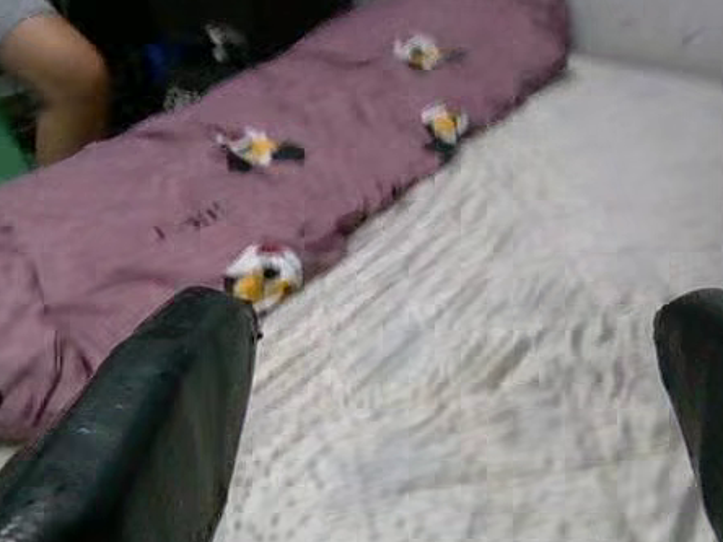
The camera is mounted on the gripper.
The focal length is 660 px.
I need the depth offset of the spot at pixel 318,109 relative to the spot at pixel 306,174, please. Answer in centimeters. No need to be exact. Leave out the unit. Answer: 17
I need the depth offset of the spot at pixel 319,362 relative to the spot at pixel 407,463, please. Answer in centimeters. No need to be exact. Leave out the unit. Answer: 10
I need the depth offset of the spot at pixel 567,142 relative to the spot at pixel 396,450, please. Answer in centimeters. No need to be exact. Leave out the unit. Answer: 47
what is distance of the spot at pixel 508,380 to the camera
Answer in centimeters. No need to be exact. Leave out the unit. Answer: 62
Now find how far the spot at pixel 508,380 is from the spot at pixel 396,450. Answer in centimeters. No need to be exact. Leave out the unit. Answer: 13
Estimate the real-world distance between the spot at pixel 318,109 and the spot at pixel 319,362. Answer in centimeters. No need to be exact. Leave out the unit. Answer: 57
